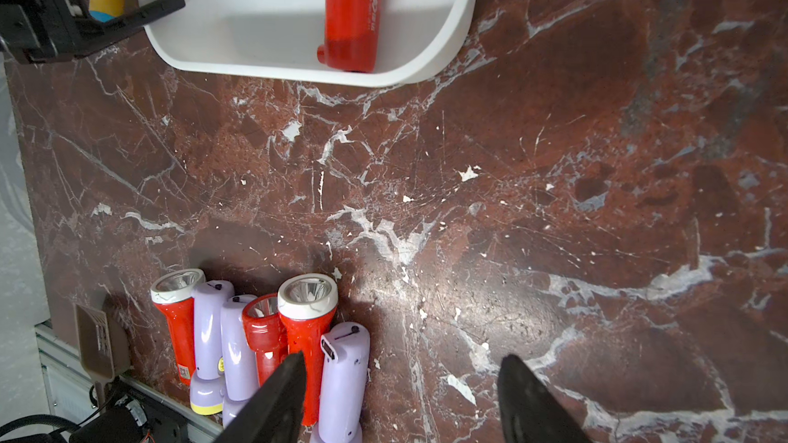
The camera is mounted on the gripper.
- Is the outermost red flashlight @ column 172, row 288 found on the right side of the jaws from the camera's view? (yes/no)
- no
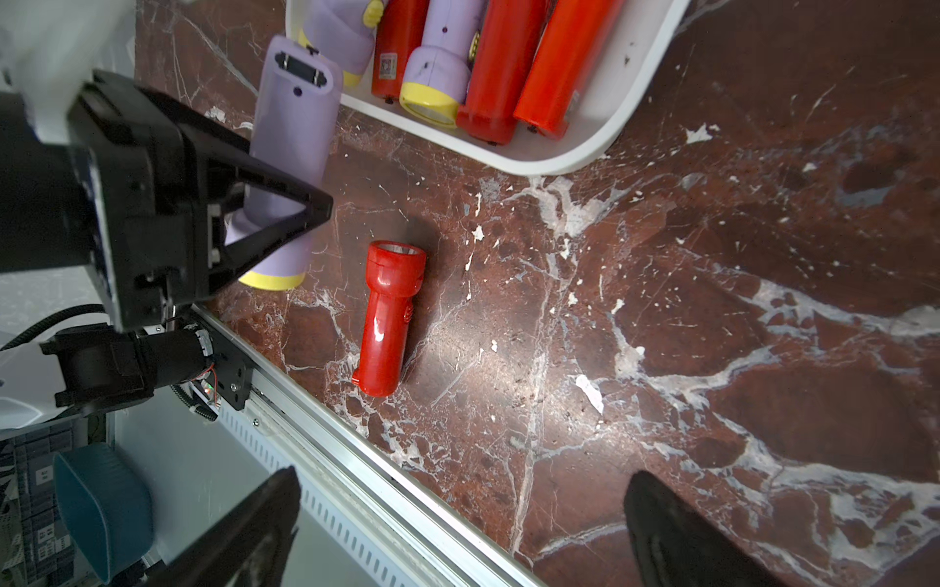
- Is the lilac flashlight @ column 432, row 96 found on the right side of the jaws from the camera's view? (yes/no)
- no
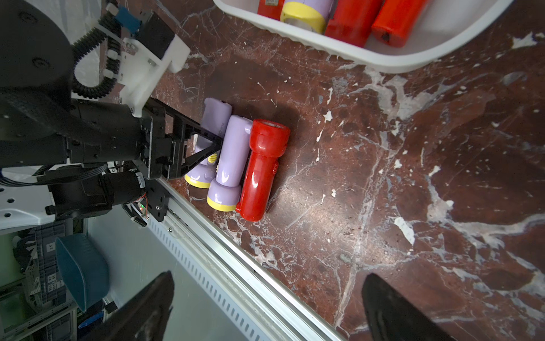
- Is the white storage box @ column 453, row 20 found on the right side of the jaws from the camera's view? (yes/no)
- yes
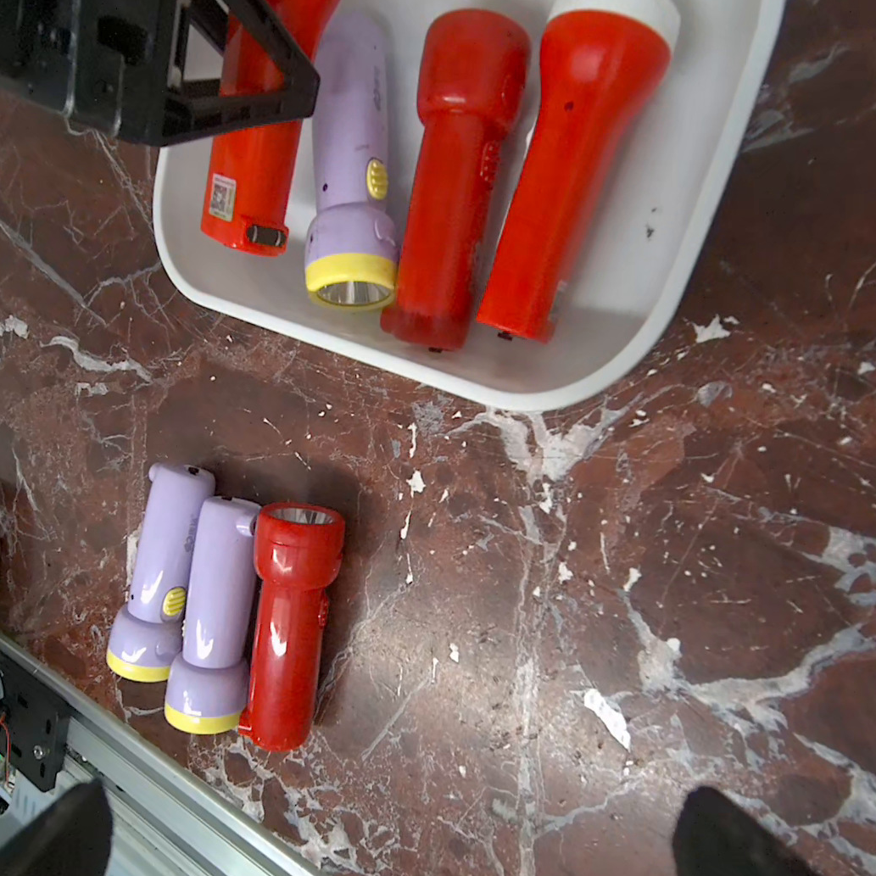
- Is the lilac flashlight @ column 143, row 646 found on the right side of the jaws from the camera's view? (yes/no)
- no
